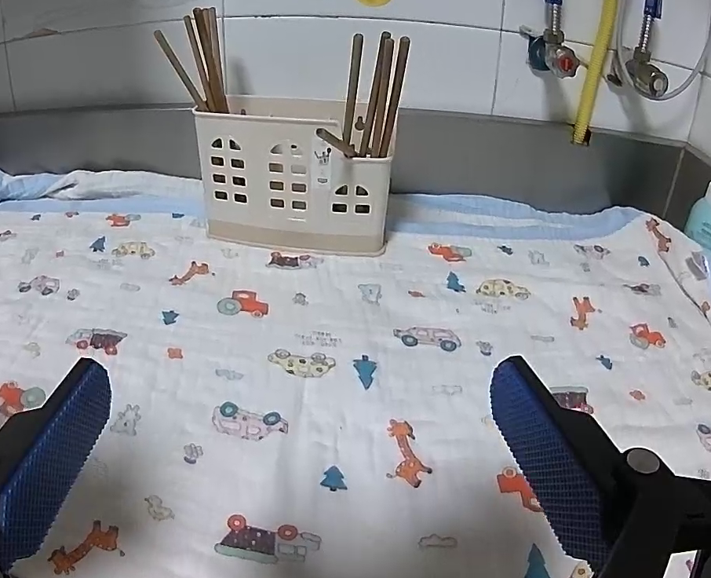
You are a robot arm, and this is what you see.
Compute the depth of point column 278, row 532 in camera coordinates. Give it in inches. Estimated at 10.2 in.
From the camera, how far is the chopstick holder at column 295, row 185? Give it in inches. About 17.8 in from the camera.
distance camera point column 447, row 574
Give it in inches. Close to 9.5 in.
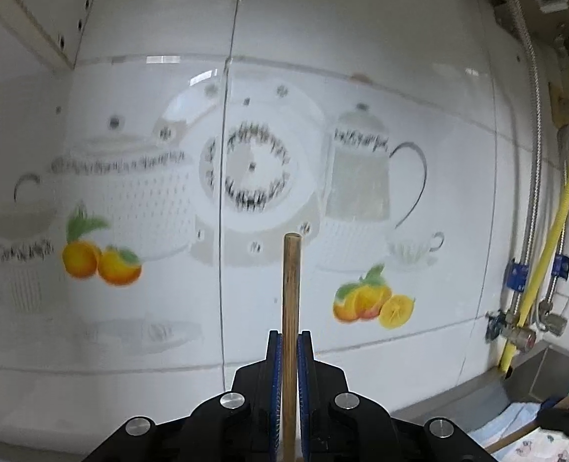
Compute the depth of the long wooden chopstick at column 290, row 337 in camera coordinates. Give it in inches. Estimated at 5.0 in.
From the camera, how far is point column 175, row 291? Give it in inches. About 8.7 in from the camera.
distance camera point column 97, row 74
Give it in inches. Close to 7.0 in.
